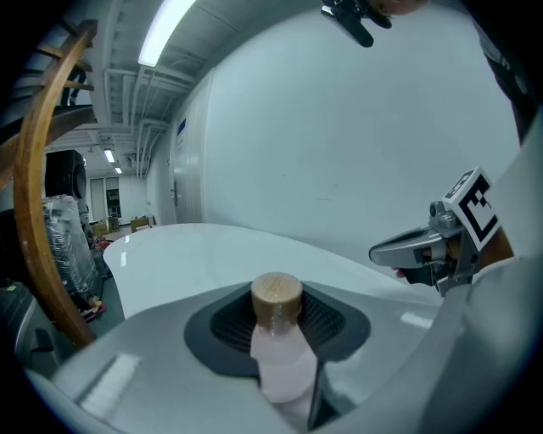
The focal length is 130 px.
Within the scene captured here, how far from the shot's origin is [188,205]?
3.532ft

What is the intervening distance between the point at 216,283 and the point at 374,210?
1.526ft

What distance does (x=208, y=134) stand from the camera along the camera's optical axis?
0.737 metres

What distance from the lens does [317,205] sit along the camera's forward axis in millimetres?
431

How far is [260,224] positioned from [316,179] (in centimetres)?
31.5

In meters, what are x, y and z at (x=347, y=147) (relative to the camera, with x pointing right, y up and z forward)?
(0.230, 0.224, 0.340)

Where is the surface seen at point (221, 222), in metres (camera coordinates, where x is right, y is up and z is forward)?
(-0.328, -0.021, 0.772)

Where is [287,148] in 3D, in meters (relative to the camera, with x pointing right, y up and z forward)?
(0.050, 0.272, 0.455)

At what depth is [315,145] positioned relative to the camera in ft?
1.295

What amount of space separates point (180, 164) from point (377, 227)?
1.649m

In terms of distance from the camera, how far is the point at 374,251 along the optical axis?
161mm

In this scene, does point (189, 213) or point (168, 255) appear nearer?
point (168, 255)

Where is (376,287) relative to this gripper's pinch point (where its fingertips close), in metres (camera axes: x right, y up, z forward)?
(0.217, -0.099, 0.108)

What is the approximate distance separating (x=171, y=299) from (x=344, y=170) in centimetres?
54.5

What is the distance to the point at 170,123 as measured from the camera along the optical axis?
1307 millimetres

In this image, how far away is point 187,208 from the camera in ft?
3.635

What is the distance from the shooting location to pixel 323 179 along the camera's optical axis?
403 millimetres

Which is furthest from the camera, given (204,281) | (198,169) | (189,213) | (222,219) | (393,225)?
(189,213)

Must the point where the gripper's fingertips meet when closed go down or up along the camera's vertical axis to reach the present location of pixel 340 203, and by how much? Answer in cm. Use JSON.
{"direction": "up", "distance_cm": 10.3}

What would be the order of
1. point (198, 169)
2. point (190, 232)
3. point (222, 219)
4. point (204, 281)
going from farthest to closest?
1. point (198, 169)
2. point (222, 219)
3. point (190, 232)
4. point (204, 281)

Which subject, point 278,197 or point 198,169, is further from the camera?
point 198,169

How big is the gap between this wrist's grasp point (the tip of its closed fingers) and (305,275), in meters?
0.199

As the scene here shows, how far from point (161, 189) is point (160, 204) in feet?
1.327

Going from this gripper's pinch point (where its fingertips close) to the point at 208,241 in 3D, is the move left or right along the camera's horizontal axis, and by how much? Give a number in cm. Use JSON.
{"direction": "left", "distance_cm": 26.8}

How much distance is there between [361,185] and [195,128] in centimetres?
124.1

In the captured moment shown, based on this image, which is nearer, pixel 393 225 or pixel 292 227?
pixel 393 225

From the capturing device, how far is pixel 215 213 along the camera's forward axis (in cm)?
80.6
